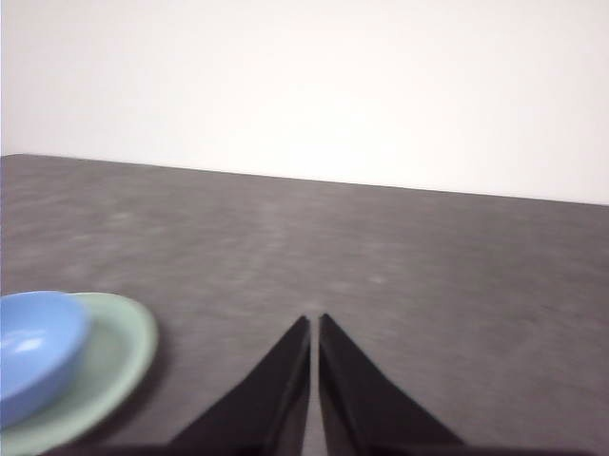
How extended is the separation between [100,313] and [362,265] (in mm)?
307

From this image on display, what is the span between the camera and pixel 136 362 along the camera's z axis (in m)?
0.39

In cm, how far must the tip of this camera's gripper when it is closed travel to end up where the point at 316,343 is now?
31.9

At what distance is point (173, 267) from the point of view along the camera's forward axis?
54.9 cm

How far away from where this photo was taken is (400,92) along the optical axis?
0.68m

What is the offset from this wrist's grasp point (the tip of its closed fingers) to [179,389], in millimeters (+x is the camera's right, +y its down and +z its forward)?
(-119, 115, 259)

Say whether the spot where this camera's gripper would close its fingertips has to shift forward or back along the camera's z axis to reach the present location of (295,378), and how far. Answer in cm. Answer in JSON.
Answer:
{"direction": "back", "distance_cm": 3.4}

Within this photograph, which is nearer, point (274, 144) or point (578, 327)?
point (578, 327)

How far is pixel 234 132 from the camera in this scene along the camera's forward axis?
0.77 m

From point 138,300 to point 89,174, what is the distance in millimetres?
435

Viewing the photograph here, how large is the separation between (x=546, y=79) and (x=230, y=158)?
1.736 feet

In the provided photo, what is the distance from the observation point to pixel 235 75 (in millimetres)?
725

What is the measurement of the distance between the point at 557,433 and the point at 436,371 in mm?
103

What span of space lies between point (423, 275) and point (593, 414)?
0.22 metres

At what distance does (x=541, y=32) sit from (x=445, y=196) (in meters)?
0.27

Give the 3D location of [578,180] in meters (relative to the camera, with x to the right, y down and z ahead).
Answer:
(0.420, -0.074, 0.682)

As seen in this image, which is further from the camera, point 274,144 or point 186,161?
point 186,161

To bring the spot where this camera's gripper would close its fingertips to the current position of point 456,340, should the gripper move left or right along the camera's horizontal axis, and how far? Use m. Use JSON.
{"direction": "right", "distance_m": 0.145}

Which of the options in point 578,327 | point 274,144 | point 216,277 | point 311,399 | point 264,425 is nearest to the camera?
point 264,425

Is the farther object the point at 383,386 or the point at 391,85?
the point at 391,85

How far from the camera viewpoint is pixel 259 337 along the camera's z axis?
1.436ft

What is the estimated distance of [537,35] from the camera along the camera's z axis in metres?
0.60

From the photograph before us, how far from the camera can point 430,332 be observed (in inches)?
17.52

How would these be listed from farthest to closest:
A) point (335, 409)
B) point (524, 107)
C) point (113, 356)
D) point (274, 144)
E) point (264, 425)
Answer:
point (274, 144) → point (524, 107) → point (113, 356) → point (335, 409) → point (264, 425)

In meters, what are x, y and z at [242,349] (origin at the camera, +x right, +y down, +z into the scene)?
(-0.069, 0.121, 0.424)

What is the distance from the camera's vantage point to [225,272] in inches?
21.17

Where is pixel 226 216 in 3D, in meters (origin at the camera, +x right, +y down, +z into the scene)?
(-0.133, -0.017, 0.668)
